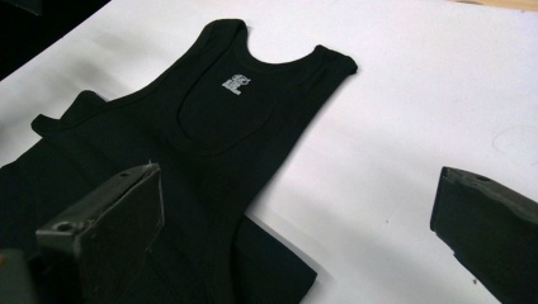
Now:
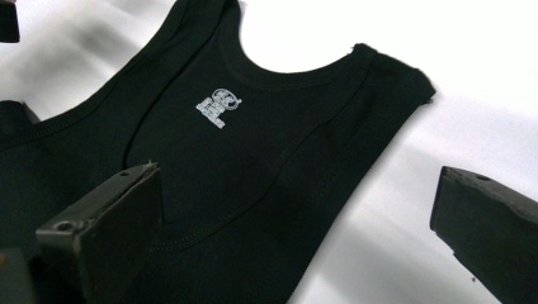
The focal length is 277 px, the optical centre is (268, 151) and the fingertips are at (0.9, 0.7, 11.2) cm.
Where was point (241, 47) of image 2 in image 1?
[249, 51]
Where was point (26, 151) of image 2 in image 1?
[109, 114]
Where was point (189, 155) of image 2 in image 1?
[219, 109]
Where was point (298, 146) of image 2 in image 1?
[284, 99]
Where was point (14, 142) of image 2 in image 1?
[95, 112]
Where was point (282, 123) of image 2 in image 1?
[275, 89]
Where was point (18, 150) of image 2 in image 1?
[101, 116]
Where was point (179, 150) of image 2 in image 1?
[212, 108]
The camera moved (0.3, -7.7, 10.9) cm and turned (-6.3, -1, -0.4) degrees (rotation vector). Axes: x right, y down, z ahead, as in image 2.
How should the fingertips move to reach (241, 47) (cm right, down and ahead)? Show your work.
In image 1: (249, 51)
Lens distortion: small
With the camera's turn undone = (249, 51) rotated by (6.3, 1, 0.4) degrees = (254, 15)
Shift in y = 15 - 47 = -32 px
Pixels from centre = 15 - 151 = -136 px
Depth = (focal length * move down - pixels from centre * move ahead) / shift = (277 * (-7.7) - (-136) * 10.9) / (-32) = (-2132.9 - (-1482.4)) / (-32) = -650.5 / (-32) = 20.3 cm
Right of the camera = (x - centre x) * depth / focal length = (241 - 268) * 20.3 / 277 = -2.0 cm
Down from the camera = (y - centre y) * depth / focal length = (47 - 151) * 20.3 / 277 = -7.6 cm
Offset = (right, down, depth) - fingertips = (-2.0, -7.6, 20.3) - (0.9, 0.7, 11.2) = (-2.9, -8.3, 9.1) cm
Would closing now pinch that exact spot? no
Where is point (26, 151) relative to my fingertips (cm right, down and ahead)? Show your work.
In image 1: (109, 114)
Lens distortion: small
With the camera's turn undone = (109, 114) rotated by (6.3, 1, 0.4) degrees = (112, 82)
Shift in x = 112 - 26 = 86 px
Pixels from centre = 112 - 268 = -156 px
Depth = (focal length * move right - pixels from centre * move ahead) / shift = (277 * 0.3 - (-156) * 10.9) / 86 = (83.1 - (-1700.4)) / 86 = 1783.5 / 86 = 20.7 cm
Right of the camera ~ -18.3 cm
Down from the camera ~ 0.0 cm
Offset = (right, down, depth) - fingertips = (-18.3, 0.0, 20.7) - (0.9, 0.7, 11.2) = (-19.2, -0.7, 9.5) cm
Would closing now pinch that exact spot? no
